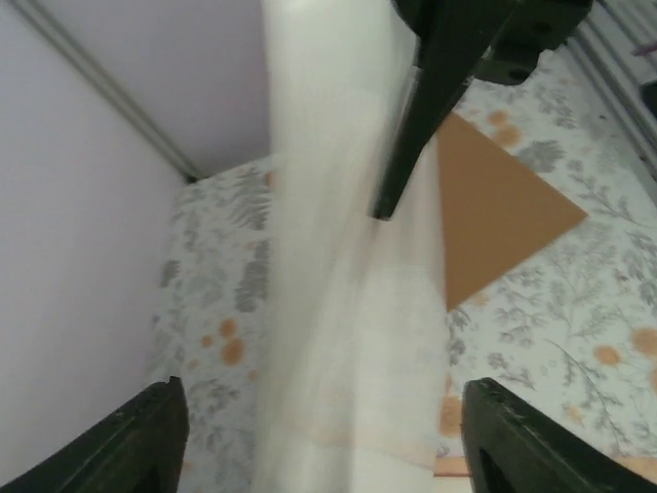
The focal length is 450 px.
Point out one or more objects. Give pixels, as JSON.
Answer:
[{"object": "sheet", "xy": [340, 257]}]

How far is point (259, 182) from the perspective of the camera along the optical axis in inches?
31.14

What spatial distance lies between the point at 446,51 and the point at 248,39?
2.130 ft

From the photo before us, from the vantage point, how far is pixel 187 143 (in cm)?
86.3

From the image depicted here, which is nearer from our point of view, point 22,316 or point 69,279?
point 22,316

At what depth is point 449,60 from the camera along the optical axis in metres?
0.133

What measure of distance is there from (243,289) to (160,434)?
60.3 cm

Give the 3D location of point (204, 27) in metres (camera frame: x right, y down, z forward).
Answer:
(-0.192, -0.340, 0.679)

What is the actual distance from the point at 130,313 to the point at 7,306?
7.68 inches

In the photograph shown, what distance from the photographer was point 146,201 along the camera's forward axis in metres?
0.782

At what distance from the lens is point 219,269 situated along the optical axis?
28.22 inches

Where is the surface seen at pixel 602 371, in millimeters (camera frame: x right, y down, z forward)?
(264, 121, 435)

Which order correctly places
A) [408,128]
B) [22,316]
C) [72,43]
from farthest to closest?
1. [72,43]
2. [22,316]
3. [408,128]

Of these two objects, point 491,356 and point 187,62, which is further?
point 187,62

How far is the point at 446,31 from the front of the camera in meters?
0.130

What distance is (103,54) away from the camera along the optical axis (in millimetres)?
703

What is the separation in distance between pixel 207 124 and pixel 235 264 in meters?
0.296

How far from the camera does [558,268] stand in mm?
503
